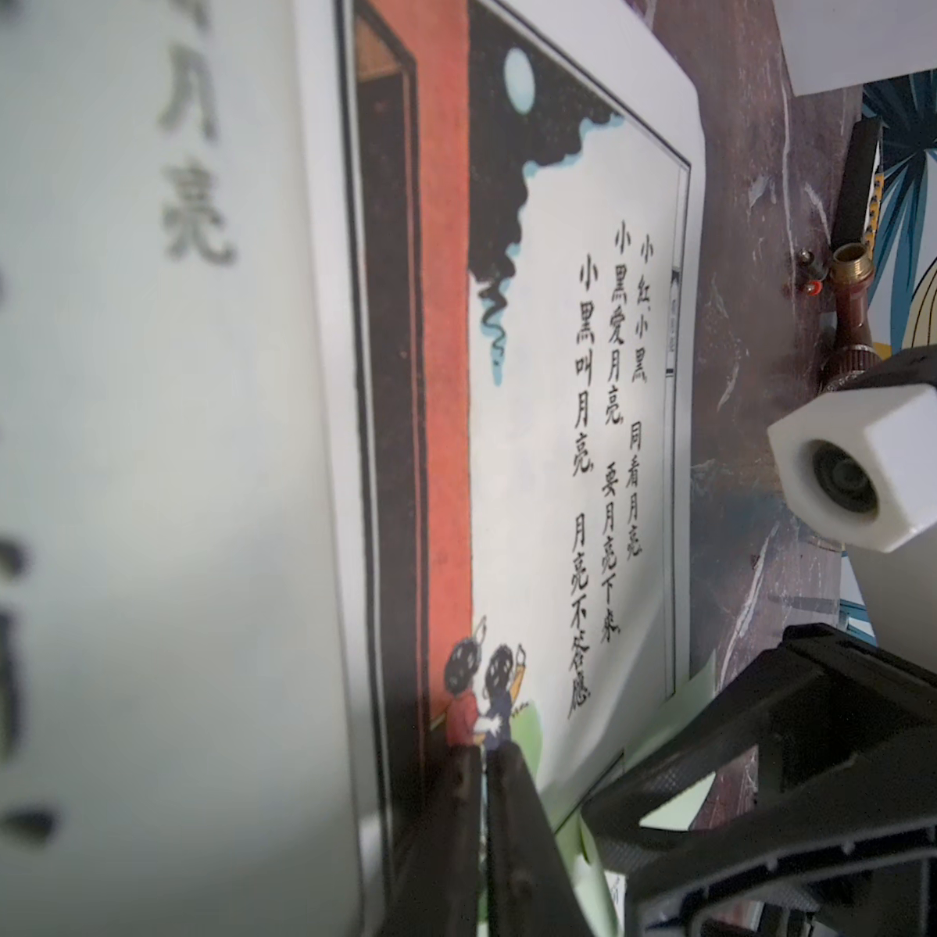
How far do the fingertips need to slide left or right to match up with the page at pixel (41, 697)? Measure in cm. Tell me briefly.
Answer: 4.2 centimetres to the left.
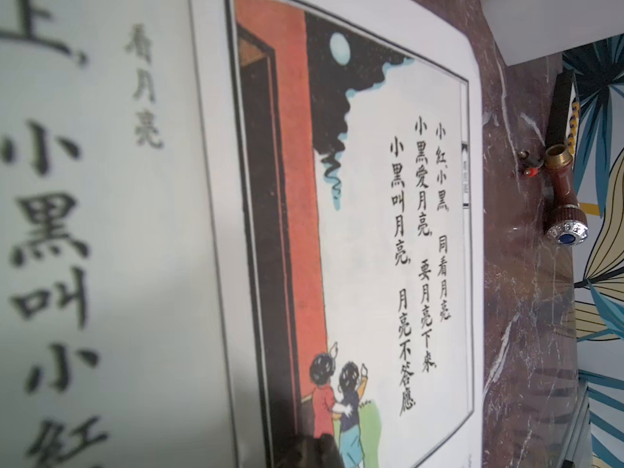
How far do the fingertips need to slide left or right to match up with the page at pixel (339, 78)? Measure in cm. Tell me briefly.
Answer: 1.0 centimetres to the right.
